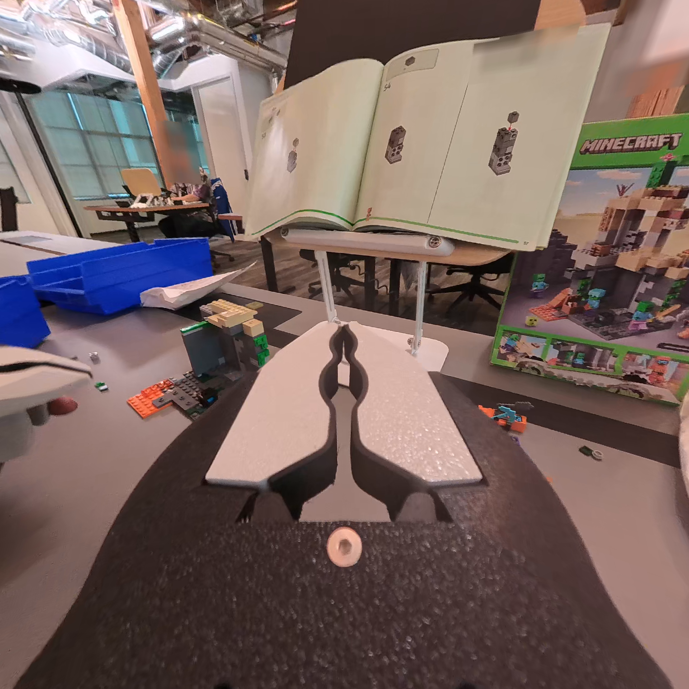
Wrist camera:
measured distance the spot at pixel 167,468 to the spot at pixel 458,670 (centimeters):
6.4
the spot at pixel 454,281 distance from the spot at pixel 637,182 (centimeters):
295.6
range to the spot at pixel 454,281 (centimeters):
304.1
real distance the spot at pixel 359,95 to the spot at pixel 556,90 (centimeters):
18.3
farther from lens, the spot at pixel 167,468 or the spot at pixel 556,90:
spot at pixel 556,90
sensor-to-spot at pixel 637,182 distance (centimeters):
26.9
